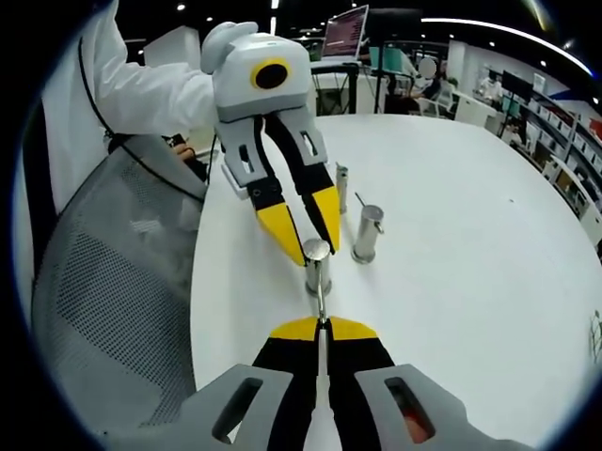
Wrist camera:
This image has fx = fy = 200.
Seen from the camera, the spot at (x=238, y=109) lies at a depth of 12.3 centimeters.
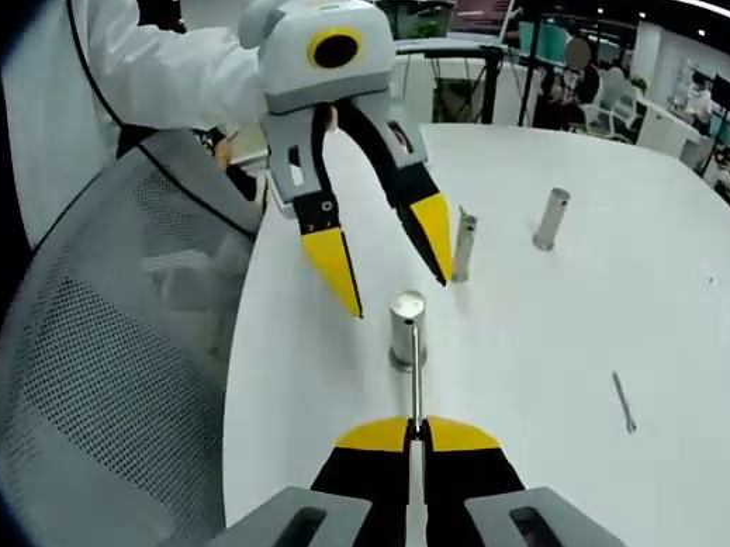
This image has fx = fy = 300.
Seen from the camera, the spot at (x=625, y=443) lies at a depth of 12.6 centimeters.
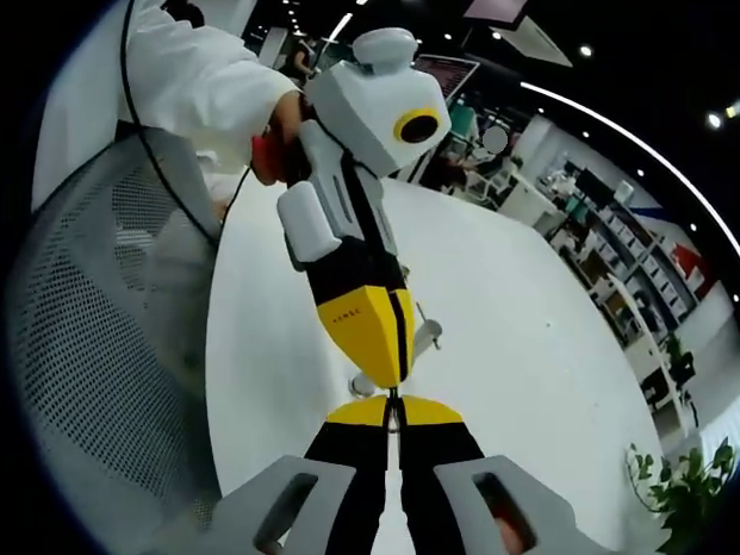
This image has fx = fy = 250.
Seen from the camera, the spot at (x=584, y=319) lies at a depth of 56.3 centimeters.
